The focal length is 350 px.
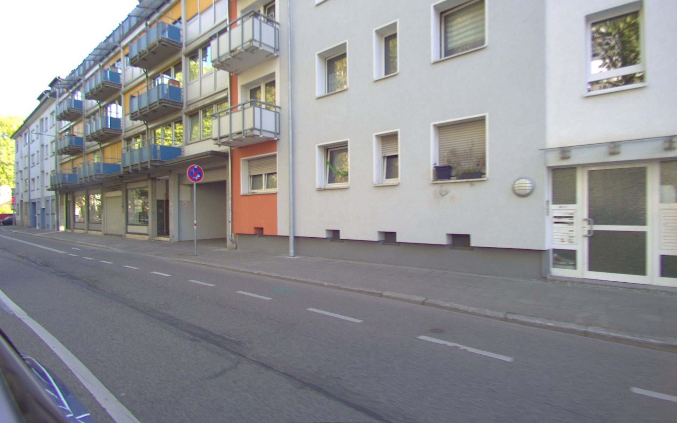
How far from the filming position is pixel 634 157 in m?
5.95

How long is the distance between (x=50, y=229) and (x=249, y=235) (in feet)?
109

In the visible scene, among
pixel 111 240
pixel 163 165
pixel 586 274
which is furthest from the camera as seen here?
pixel 111 240

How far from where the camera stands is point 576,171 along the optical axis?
6784 mm

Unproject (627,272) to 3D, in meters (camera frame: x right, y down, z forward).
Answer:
(5.30, 1.10, 6.35)

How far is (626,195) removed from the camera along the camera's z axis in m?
6.32

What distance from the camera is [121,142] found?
22.4 m

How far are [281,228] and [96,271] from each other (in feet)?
17.8

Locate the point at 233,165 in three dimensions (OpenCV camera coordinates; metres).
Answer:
(-3.86, -1.70, 13.63)

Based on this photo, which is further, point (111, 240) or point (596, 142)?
point (111, 240)

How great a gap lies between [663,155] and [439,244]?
163 inches

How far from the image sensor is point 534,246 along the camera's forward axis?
687cm

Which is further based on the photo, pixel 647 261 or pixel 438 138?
pixel 438 138

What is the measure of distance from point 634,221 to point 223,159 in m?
12.7

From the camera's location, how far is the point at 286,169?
1162 centimetres

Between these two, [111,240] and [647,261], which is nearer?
[647,261]

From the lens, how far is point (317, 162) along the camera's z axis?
10.7 m

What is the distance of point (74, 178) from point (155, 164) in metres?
16.1

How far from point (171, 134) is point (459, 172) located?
1747 centimetres

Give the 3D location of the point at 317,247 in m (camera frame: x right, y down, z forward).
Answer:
(-0.50, 1.13, 10.98)

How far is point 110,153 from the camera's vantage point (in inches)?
930

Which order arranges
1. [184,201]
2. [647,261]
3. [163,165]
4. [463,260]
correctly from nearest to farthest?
1. [647,261]
2. [463,260]
3. [163,165]
4. [184,201]

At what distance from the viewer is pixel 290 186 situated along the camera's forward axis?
11.2m
